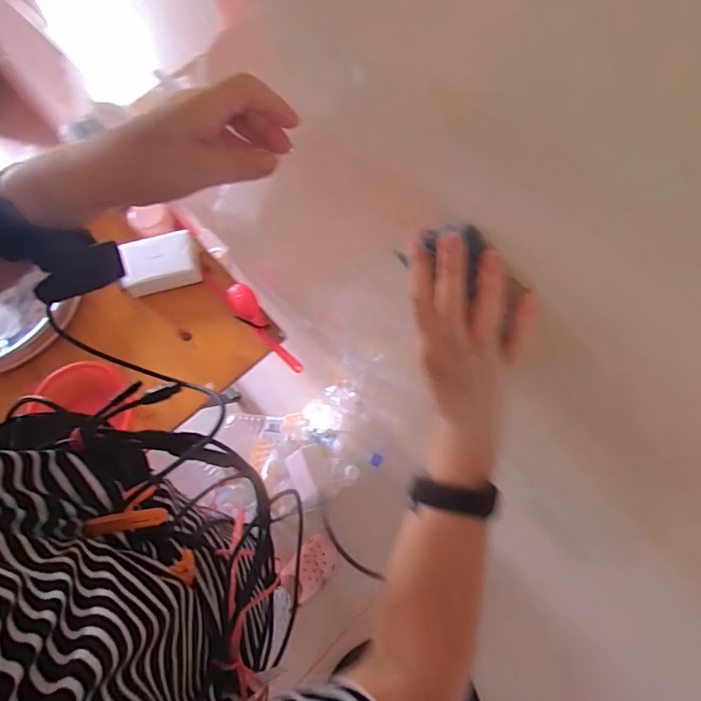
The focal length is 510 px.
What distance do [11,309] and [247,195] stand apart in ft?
1.629

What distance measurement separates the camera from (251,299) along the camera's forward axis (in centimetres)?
95.2

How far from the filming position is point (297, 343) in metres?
1.294

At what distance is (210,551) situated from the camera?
1.594 feet

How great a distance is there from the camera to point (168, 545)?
44.6 centimetres

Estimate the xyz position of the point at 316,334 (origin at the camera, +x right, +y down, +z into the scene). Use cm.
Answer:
(-8.7, -4.0, 128.0)

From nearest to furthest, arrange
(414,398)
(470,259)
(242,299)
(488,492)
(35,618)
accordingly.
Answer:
(35,618) < (470,259) < (488,492) < (242,299) < (414,398)

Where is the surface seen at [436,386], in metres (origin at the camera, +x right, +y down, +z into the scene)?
(0.071, 0.030, 0.418)

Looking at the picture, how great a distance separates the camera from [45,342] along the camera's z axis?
0.909 meters

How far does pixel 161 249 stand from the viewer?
952mm

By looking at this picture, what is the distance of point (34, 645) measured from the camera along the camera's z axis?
0.234m

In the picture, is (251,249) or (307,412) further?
(307,412)

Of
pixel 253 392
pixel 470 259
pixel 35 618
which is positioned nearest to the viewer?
pixel 35 618

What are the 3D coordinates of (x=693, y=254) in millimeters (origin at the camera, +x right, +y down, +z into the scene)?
(596, -166, 882)

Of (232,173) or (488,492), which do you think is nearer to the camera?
(232,173)

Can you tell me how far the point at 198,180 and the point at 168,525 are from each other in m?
0.300

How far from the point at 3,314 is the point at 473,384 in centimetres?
91.9

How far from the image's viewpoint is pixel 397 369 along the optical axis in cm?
132.1

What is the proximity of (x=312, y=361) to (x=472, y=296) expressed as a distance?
1.005 m

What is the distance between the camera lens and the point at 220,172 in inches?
13.84

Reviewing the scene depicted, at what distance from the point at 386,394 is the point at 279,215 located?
575 mm

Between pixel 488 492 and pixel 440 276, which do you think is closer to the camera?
pixel 440 276

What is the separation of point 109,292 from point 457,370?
78.5cm
